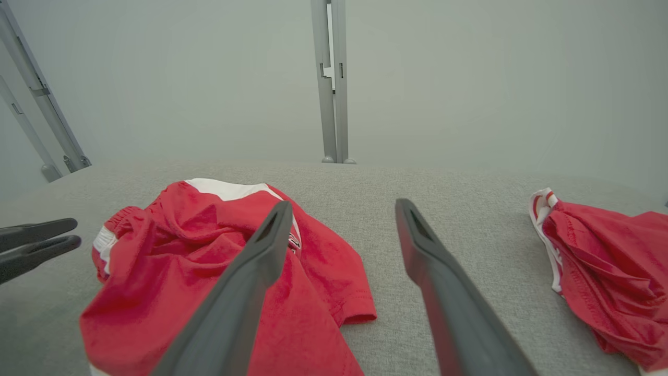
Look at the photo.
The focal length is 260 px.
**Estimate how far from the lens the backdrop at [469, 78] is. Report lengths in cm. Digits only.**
61.2

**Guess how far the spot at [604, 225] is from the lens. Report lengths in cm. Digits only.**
21.1

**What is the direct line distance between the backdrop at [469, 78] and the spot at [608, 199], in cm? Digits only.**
39.7

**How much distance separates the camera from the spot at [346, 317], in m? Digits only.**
0.189

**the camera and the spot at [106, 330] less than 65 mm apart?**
No.

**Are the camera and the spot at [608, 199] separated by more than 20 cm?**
Yes.

